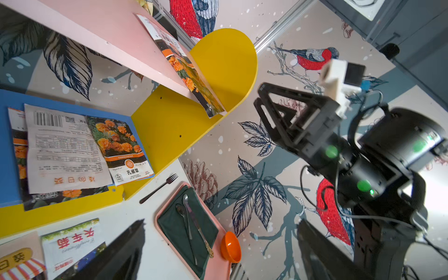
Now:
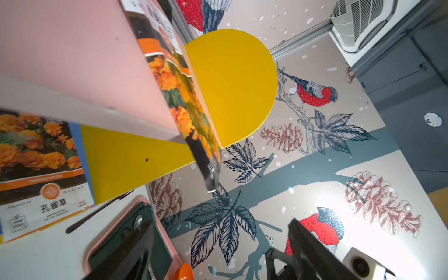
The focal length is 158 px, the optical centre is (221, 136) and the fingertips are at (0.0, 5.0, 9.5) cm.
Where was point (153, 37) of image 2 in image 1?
[168, 48]
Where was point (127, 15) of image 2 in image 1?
[154, 40]
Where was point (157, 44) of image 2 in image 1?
[170, 51]
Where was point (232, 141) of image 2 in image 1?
[233, 105]
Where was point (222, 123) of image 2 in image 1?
[223, 95]
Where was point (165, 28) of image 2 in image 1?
[173, 43]
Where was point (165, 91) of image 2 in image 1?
[178, 71]
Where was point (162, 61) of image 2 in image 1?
[174, 58]
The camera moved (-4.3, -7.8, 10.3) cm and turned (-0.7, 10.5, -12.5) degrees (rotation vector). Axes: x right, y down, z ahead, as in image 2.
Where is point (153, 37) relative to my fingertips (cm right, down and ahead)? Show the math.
Match in image 1: (168, 48)
Lens distortion: small, but non-square pixels can throw off triangulation
Estimated depth ≈ 11.4 cm
Right of the camera ≈ -4.9 cm
Down from the camera ≈ -6.7 cm
Offset = (right, down, depth) − fingertips = (-4.9, -6.7, 11.4) − (0.0, 5.0, 9.5) = (-4.9, -11.7, 1.9) cm
Between the fingers? no
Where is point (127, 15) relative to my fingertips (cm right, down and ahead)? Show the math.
Match in image 1: (154, 40)
Lens distortion: small, but non-square pixels can throw off triangulation
Estimated depth ≈ 9.8 cm
Right of the camera ≈ -5.9 cm
Down from the camera ≈ -7.1 cm
Offset = (right, down, depth) − fingertips = (-5.9, -7.1, 9.8) − (0.0, 5.0, 9.5) = (-5.9, -12.1, 0.3) cm
Between the fingers? no
